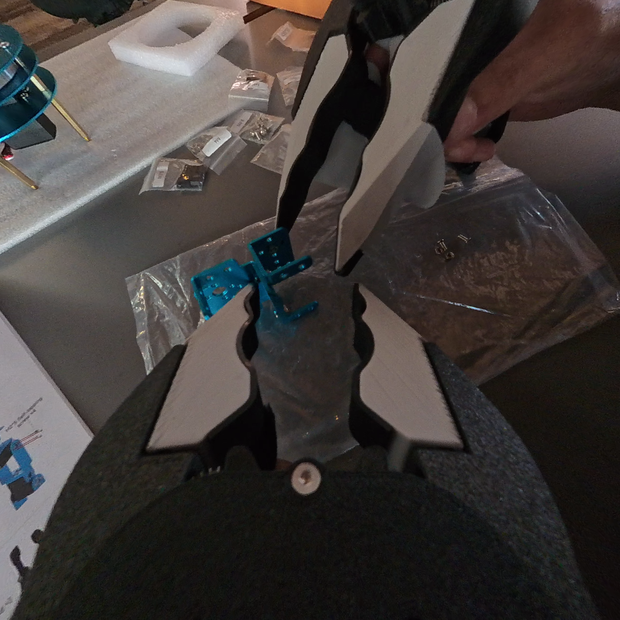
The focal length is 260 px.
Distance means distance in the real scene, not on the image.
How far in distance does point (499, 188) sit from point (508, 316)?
10.8 cm

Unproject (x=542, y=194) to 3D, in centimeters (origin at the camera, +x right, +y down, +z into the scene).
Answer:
(17.7, -8.8, 19.8)

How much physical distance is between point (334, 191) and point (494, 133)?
11.2 centimetres

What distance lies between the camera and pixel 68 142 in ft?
0.882

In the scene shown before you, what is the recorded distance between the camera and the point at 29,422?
0.167m

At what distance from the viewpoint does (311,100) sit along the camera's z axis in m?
0.135

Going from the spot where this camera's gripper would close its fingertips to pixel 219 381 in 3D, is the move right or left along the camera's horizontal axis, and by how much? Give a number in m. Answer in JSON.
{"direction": "left", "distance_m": 0.027}

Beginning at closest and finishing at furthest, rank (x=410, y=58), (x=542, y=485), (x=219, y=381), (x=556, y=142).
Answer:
(x=542, y=485)
(x=219, y=381)
(x=410, y=58)
(x=556, y=142)

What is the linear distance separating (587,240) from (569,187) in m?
0.050

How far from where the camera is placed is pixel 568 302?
0.165 meters

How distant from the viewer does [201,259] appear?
0.203 metres

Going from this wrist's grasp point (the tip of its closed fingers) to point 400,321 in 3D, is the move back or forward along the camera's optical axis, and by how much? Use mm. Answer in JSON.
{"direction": "back", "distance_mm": 50}

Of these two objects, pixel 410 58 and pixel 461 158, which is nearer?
pixel 410 58

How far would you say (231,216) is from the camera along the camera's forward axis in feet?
0.716

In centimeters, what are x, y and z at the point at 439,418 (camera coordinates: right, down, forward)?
(3.3, 2.8, 6.7)

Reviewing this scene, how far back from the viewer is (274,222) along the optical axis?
0.211 meters

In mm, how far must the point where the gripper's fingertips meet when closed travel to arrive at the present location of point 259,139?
185

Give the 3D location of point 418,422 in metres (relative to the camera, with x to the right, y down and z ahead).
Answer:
(0.028, 0.029, 0.066)

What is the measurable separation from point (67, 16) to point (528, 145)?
2.216 meters

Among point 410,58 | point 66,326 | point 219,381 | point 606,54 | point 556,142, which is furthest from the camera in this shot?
point 556,142

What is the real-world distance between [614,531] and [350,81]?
0.813ft

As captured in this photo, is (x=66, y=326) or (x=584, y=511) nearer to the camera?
(x=584, y=511)

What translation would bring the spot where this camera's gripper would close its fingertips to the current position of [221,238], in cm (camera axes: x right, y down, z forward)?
(-7.1, -4.3, 5.6)

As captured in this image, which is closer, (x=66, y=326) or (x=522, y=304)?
(x=522, y=304)

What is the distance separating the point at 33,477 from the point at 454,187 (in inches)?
13.61

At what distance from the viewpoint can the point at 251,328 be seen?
0.102 metres

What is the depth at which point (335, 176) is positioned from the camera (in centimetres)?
16.1
